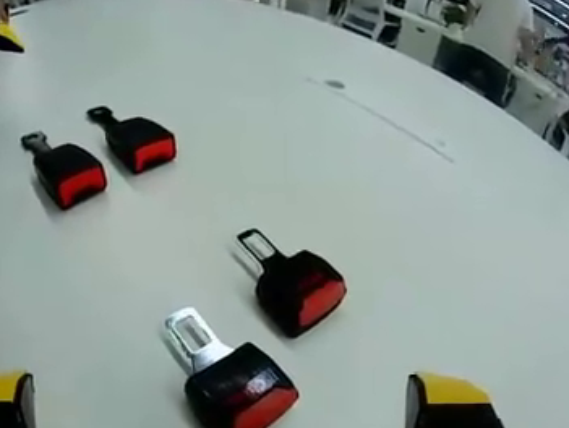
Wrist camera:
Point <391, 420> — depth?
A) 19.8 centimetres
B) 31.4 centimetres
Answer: A)
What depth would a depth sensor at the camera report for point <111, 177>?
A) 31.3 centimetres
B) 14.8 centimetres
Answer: A)
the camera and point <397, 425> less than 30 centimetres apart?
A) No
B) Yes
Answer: B)
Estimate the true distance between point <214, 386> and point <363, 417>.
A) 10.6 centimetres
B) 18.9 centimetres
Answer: A)
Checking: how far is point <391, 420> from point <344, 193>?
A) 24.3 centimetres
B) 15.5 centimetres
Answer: A)
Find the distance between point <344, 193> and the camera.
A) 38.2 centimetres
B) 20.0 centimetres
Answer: A)
